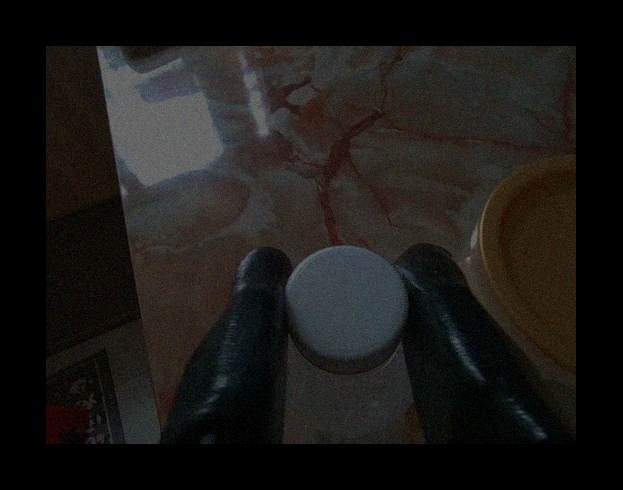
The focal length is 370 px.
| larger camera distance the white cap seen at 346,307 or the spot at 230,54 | The spot at 230,54. |
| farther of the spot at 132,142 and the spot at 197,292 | The spot at 132,142. |
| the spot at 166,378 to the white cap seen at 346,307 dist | 17.7 cm. |
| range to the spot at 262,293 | 8.0 cm. |
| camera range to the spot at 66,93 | 95.2 cm. |
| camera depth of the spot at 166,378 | 21.8 cm. |
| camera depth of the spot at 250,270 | 9.1 cm. |
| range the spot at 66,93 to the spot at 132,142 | 83.4 cm. |
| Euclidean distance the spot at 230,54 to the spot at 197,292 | 27.5 cm. |
